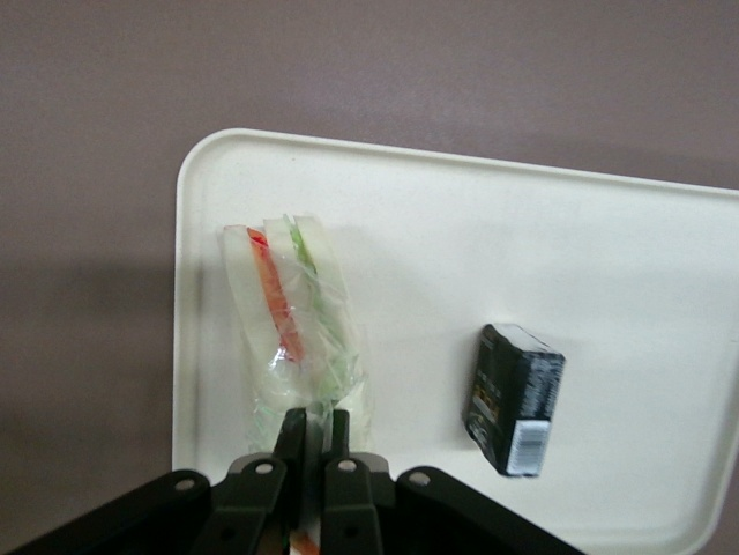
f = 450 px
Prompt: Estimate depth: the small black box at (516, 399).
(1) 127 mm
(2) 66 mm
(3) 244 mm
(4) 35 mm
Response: 3

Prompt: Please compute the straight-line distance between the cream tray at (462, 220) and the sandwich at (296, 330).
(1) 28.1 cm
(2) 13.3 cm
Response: 2

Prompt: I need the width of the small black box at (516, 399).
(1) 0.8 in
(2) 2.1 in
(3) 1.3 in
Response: 2

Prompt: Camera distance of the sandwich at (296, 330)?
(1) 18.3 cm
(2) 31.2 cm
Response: 1

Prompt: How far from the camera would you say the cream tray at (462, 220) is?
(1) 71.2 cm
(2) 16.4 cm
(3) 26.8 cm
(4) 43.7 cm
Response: 3

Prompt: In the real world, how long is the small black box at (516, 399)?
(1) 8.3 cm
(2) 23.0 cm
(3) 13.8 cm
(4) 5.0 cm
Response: 1

